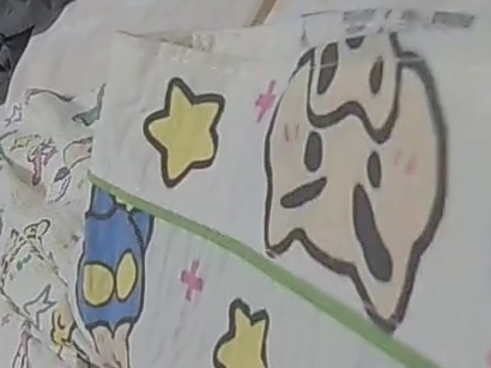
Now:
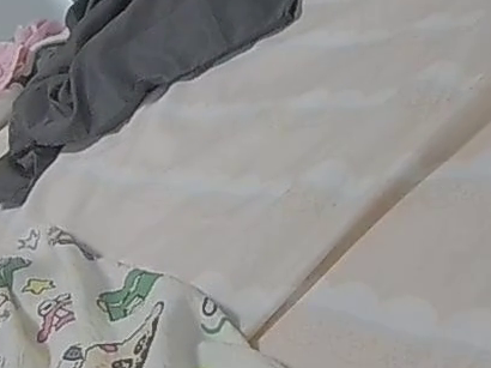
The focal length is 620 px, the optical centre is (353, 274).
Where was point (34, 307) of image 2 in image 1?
[23, 157]
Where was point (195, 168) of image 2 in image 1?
out of view
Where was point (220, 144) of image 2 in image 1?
out of view
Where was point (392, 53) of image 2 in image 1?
out of view
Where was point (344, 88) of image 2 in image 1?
out of view
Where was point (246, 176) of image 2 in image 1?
out of view
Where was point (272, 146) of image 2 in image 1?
out of view
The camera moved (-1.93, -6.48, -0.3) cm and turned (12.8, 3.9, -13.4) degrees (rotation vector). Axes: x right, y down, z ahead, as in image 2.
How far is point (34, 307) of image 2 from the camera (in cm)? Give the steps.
Same point in image 1: (23, 157)
Lens distortion: too large to triangulate
Depth by eye ≈ 37.8 cm
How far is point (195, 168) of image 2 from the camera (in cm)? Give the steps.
Same point in image 1: out of view, so can't triangulate
Depth by eye ≈ 42.5 cm
